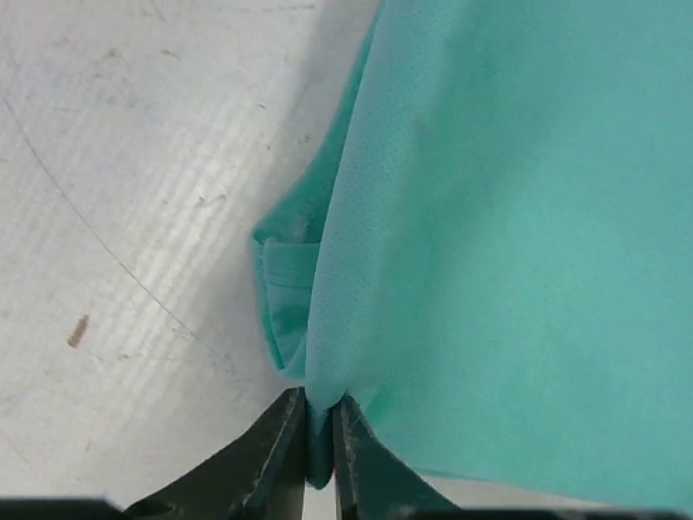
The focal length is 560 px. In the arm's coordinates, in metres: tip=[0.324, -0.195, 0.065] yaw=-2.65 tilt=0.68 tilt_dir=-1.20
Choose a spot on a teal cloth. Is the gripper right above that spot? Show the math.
Teal cloth: pixel (527, 250)
Going straight down, the gripper lands at: (318, 405)
Gap right in the image: about 0.075 m
Gap up in the image: about 0.039 m
Image right, in the arm's axes = (cos(yaw), sin(yaw)) = (cos(-2.65), sin(-2.65)) = (-0.882, -0.472)
Image up, in the arm's axes = (-sin(yaw), cos(yaw)) = (0.472, -0.882)
Move = gap right * image right + gap up * image up = 0.075 * (-0.882, -0.472) + 0.039 * (0.472, -0.882) = (-0.048, -0.070) m
Target = tip + move = (0.324, -0.195) + (-0.048, -0.070) = (0.276, -0.265) m
Distance to move = sqrt((-0.048)^2 + (-0.070)^2) = 0.085 m
Lined up (within 0.02 m)? 0.085 >= 0.02, so no
